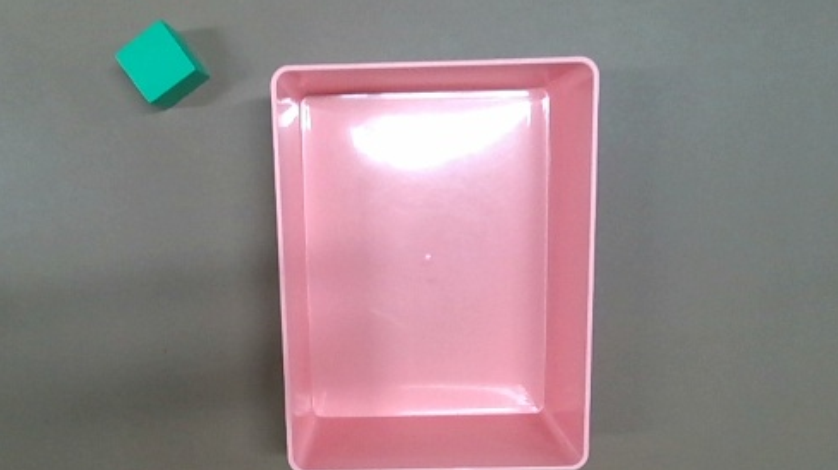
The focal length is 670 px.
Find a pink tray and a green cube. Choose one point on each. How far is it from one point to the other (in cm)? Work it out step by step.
Pink tray: at (435, 180), depth ≈ 59.7 cm
Green cube: at (157, 60), depth ≈ 54.3 cm
Difference across the image ≈ 25.1 cm
Depth difference = 59.7 − 54.3 = 5.4 cm
Distance = √(difference across the image² + depth difference²) = √(25.1² + 5.4²) = 25.7 cm
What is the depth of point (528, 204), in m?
0.597
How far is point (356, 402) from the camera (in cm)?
63.5
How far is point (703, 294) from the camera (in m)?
0.606
